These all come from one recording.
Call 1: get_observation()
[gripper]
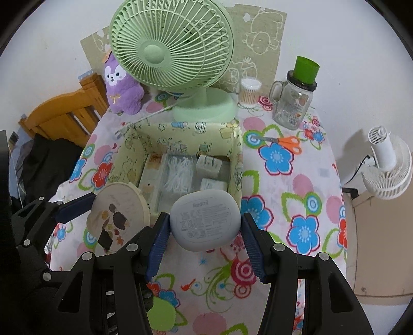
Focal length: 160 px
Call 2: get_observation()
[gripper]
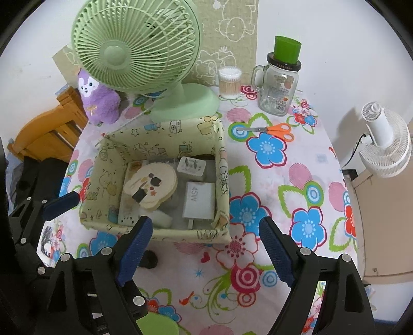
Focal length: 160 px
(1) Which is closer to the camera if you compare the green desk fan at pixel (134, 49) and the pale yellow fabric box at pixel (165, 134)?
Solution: Should be the green desk fan.
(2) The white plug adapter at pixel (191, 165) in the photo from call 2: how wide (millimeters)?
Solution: 41 millimeters wide.
